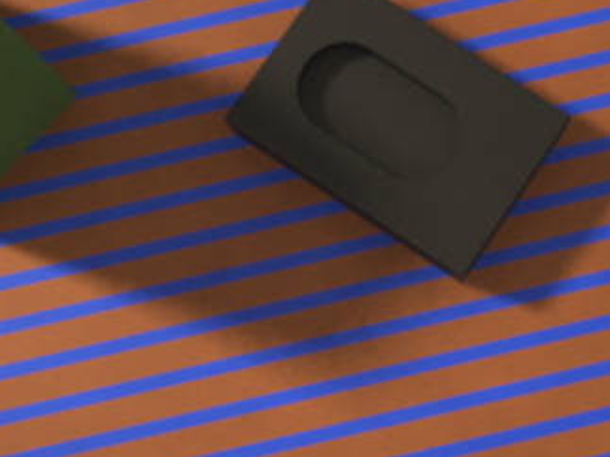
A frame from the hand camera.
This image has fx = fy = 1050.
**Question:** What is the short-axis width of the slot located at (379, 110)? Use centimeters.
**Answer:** About 2.0 cm

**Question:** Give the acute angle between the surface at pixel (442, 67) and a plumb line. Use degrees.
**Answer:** About 90 degrees

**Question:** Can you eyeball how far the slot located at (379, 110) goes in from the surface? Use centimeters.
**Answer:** About 0.4 cm

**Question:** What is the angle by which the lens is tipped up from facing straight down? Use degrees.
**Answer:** About 12 degrees

